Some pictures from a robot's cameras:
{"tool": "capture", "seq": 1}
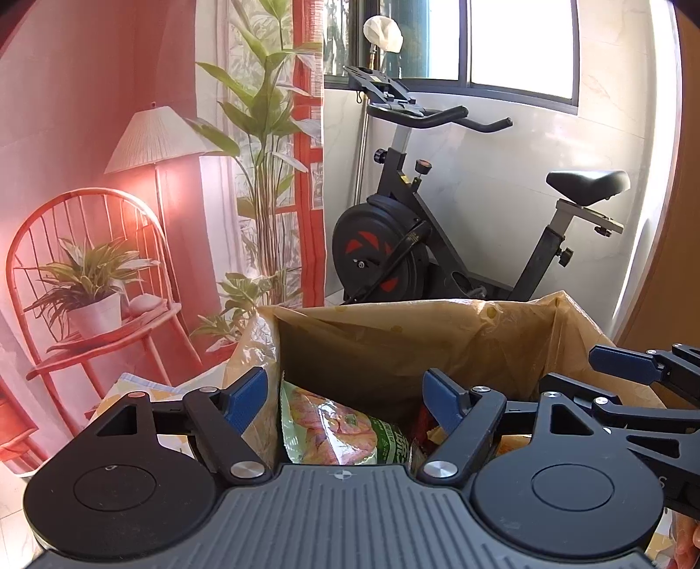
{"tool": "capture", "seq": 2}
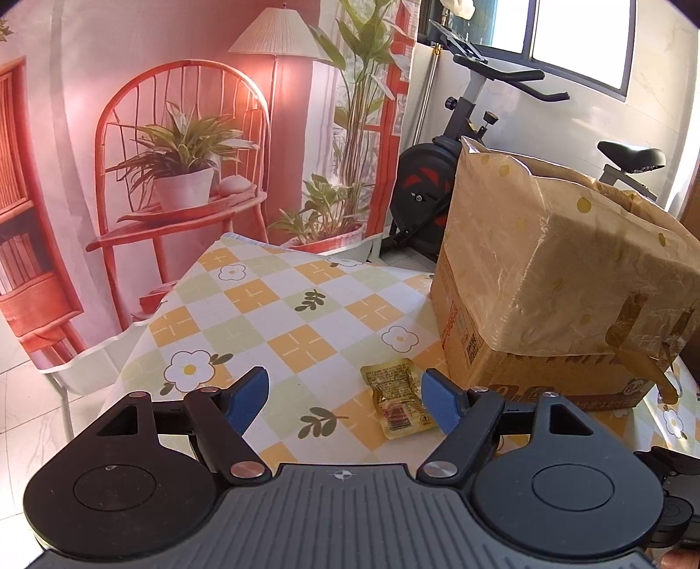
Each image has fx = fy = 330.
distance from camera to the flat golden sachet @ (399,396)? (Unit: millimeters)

304 millimeters

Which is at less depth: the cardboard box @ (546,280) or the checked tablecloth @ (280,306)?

the cardboard box

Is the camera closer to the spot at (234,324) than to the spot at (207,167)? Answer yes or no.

yes

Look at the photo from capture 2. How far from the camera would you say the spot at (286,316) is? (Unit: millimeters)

387 millimeters

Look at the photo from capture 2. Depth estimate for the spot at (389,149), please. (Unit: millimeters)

987 millimeters

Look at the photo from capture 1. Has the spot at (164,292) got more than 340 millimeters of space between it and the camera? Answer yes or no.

yes

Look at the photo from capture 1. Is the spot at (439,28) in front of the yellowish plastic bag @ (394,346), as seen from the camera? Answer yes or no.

no

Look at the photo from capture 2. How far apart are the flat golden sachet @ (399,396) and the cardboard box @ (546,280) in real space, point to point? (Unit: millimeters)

176 millimeters

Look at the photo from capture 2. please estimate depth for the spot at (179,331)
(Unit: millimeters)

345 millimeters

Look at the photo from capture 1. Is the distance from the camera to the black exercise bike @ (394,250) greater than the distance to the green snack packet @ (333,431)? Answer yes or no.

yes

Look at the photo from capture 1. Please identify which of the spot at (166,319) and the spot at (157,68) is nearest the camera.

the spot at (157,68)

